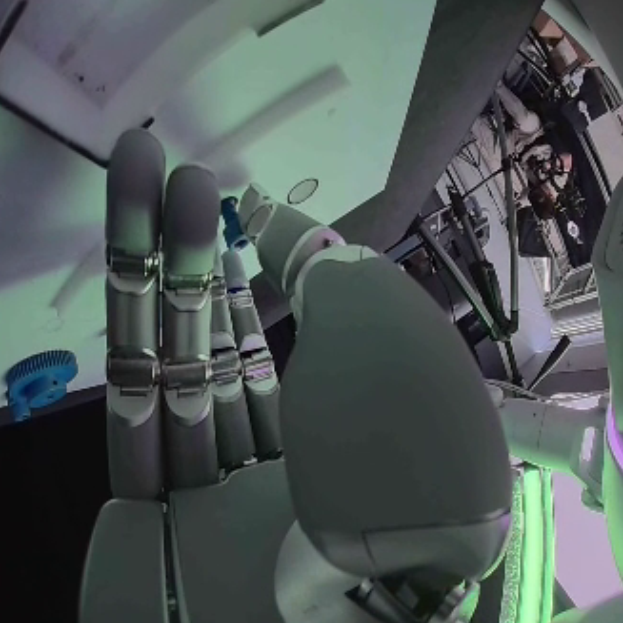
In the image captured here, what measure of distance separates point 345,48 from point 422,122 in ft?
0.402

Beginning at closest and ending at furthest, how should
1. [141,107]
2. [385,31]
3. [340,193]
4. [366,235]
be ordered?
[141,107] → [385,31] → [340,193] → [366,235]

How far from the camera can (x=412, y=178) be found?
0.276 meters

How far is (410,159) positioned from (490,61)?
10.5 cm

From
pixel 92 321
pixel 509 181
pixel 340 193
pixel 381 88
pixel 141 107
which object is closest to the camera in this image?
pixel 141 107

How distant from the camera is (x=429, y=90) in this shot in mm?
137

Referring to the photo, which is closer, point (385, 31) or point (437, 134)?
point (385, 31)

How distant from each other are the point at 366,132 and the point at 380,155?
0.137 feet

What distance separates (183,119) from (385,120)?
0.123 m

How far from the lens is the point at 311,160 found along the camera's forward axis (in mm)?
134

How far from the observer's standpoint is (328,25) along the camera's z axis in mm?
69

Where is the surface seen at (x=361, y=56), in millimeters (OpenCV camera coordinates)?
(22, -87, 88)

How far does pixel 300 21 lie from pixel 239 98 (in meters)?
0.031

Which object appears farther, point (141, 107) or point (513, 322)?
point (513, 322)

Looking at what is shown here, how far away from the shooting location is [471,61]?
0.406 feet

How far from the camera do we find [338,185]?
184mm

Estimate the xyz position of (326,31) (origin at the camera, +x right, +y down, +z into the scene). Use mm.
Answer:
(6, -80, 70)

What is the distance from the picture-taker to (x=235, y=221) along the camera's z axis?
0.382ft

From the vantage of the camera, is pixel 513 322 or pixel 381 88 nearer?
pixel 381 88

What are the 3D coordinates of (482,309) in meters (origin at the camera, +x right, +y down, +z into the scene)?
(0.454, -0.003, 0.592)

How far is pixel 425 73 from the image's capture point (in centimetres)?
12.0

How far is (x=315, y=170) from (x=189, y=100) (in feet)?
0.298

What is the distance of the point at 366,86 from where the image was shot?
0.350 ft
